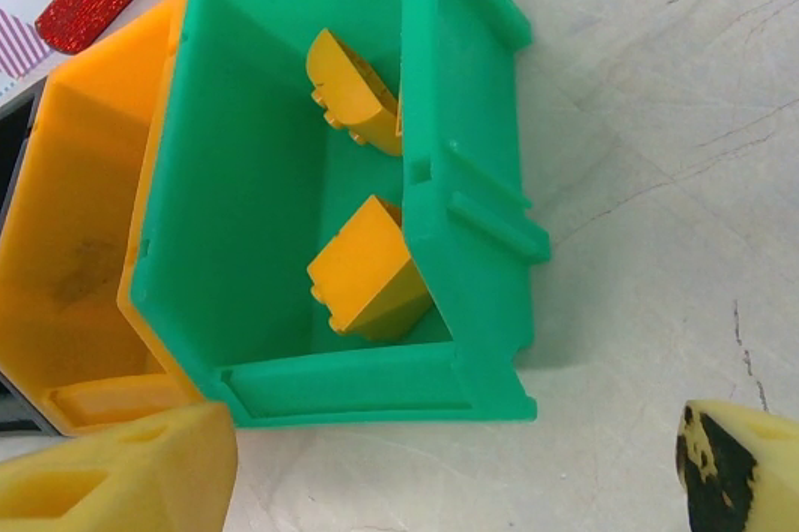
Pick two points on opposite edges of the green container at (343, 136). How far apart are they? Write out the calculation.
True span ≈ 12.9 cm
Opposite edges: (161, 142), (516, 131)
Span in the image = sqrt((516 - 161)^2 + (142 - 131)^2) = 355 px
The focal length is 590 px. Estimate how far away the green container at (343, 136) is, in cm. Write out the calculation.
Depth = focal length * true span / span in the image = 590 * 12.9 / 355 = 21.4 cm
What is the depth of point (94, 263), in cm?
29.7
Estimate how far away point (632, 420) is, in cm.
17.4
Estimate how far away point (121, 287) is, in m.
0.203
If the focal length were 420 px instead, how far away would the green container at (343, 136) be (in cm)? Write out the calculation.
Depth = focal length * true span / span in the image = 420 * 12.9 / 355 = 15.3 cm
